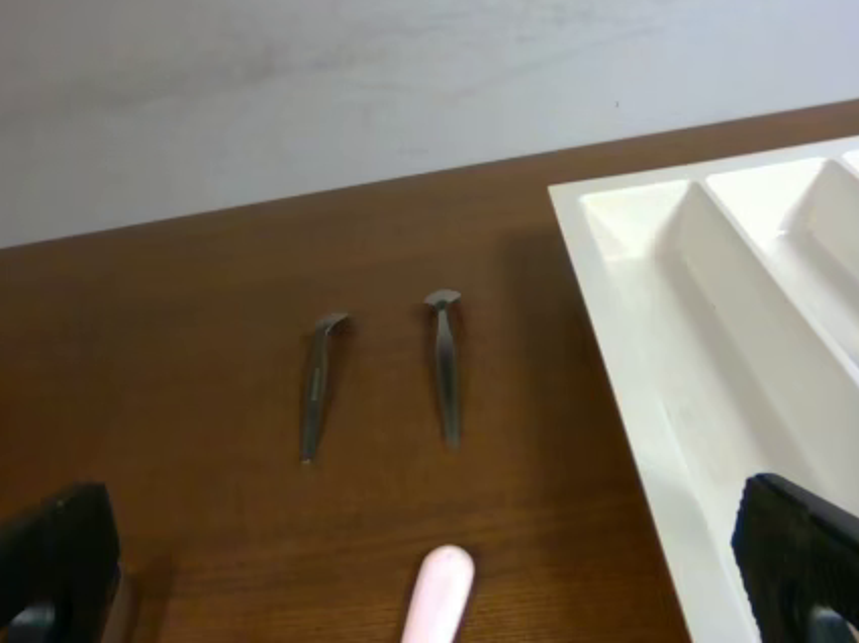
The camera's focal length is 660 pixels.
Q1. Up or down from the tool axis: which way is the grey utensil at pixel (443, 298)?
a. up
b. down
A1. b

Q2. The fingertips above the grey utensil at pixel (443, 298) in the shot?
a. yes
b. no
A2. b

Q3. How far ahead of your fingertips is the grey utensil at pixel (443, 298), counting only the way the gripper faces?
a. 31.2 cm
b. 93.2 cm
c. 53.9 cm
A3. a

